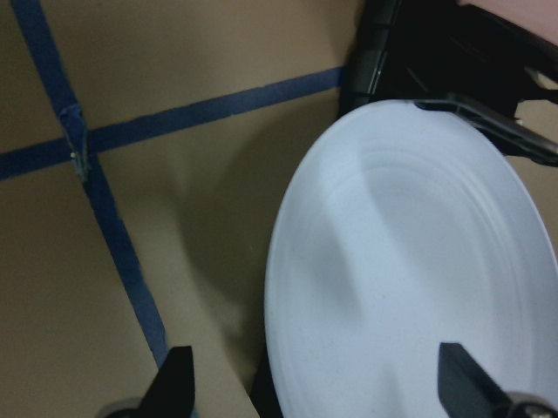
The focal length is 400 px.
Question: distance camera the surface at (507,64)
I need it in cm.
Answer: 21.8

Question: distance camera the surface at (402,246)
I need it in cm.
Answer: 21.9

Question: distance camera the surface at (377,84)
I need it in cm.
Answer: 19.7

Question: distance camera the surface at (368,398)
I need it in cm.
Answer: 20.3

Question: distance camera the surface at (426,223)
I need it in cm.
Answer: 22.5

